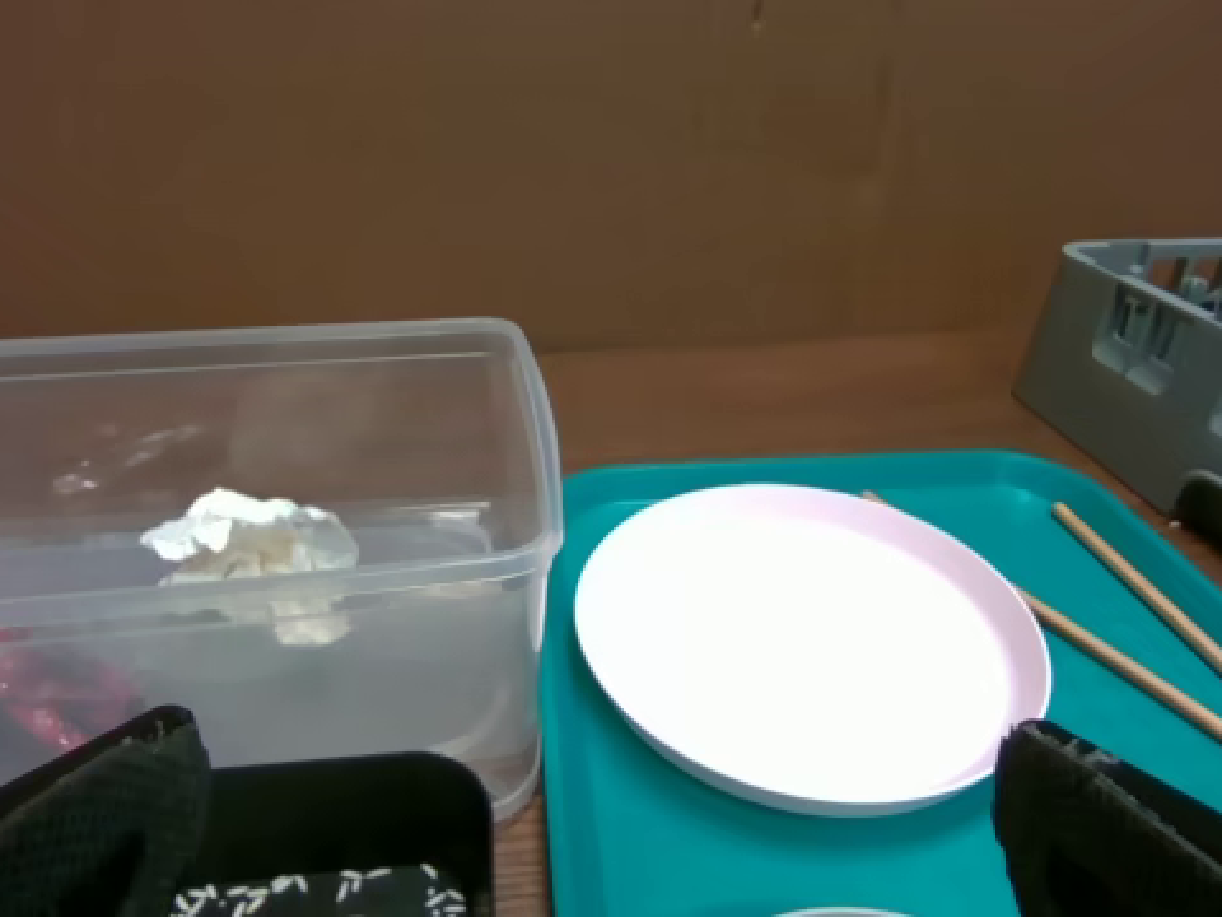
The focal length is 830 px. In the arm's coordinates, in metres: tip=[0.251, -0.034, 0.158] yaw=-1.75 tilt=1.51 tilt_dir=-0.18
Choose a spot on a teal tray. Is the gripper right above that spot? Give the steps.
Teal tray: pixel (668, 849)
Where the gripper would land: below the image
Error right in the image ≈ 0.025 m
Error up in the image ≈ 0.103 m
Image right, in the arm's axes = (cos(yaw), sin(yaw)) = (cos(-1.75), sin(-1.75)) = (-0.178, -0.984)
Image up, in the arm's axes = (-sin(yaw), cos(yaw)) = (0.984, -0.178)
Move = error right × image right + error up × image up = 0.025 × (-0.178, -0.984) + 0.103 × (0.984, -0.178) = (0.097, -0.043) m
Goal = tip + move = (0.251, -0.034) + (0.097, -0.043) = (0.348, -0.077) m
Distance to move = √(0.097² + (-0.043)²) = 0.106 m
Lined up (within 0.02 m)? 0.106 ≥ 0.02, so no
